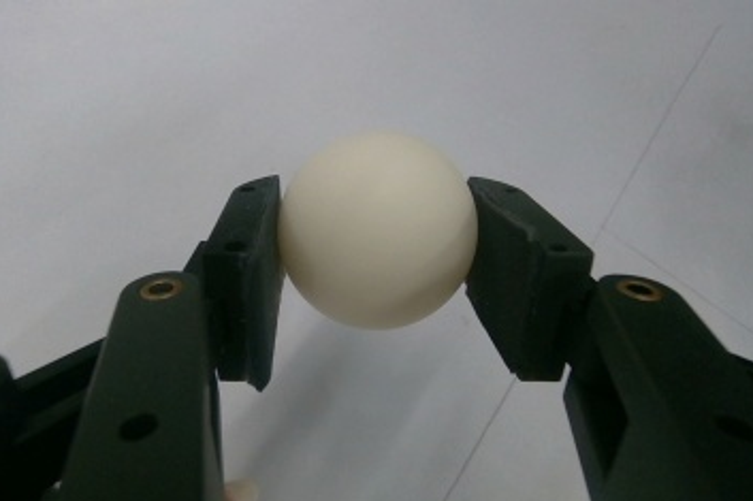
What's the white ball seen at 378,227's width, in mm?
Maybe 41 millimetres.
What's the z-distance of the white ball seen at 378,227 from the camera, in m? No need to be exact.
That's 0.09 metres.
